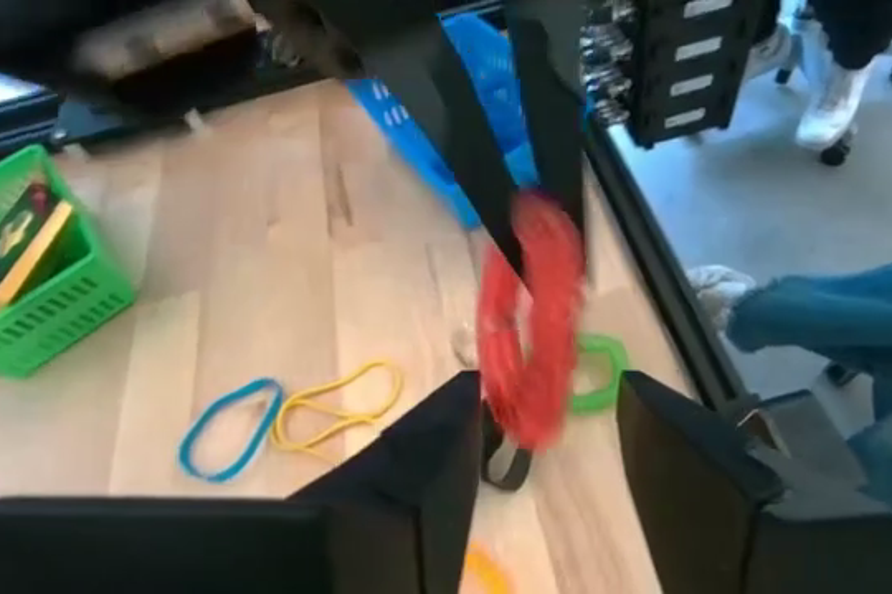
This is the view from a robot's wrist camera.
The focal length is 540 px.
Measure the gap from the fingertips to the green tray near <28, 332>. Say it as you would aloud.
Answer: fifteen inches
